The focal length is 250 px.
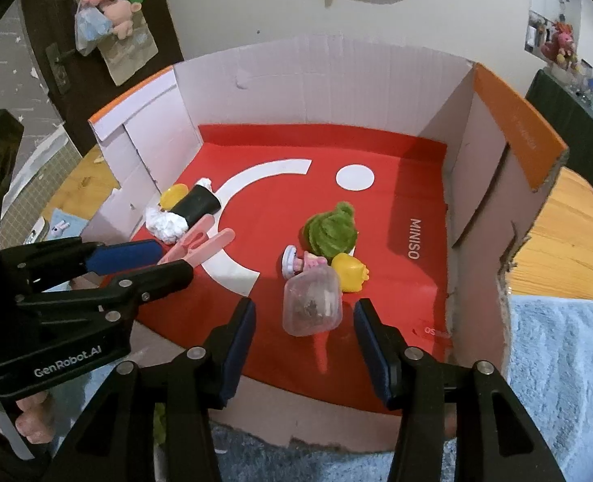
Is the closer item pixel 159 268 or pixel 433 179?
pixel 159 268

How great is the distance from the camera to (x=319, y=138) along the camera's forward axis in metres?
0.22

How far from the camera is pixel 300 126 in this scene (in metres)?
0.21

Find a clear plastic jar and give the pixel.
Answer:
(311, 302)

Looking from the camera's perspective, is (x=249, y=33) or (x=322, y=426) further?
(x=249, y=33)

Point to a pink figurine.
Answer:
(300, 261)

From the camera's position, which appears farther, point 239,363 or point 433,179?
point 433,179

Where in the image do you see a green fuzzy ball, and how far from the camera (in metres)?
(331,231), 0.139 metres

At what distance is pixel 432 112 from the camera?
0.16m

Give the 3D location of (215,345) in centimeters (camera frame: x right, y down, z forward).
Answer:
(-2.9, 3.7, 8.0)

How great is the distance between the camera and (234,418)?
0.07 m

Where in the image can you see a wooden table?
[581, 233]

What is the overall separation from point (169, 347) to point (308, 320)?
0.290ft

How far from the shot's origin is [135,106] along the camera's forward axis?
0.17 meters

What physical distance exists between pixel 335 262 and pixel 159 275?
3.85 inches

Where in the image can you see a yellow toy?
[349, 272]

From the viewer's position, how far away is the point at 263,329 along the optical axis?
13.8 cm

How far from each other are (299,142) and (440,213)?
143 mm

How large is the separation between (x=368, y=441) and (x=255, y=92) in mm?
255

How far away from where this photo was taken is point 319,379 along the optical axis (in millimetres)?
115

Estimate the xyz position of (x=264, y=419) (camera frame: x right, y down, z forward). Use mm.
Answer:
(-13, 68, 78)

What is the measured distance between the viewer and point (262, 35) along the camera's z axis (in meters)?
0.90
